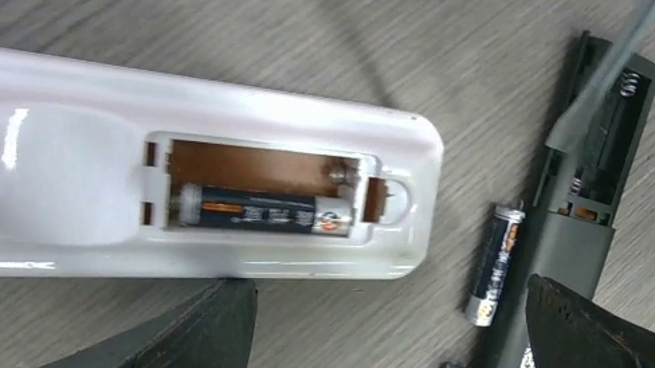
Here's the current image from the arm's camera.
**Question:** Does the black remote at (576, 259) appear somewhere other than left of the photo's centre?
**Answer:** yes

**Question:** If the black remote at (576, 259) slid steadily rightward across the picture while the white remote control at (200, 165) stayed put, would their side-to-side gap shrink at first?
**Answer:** no

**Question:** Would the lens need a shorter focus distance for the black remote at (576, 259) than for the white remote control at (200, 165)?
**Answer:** no

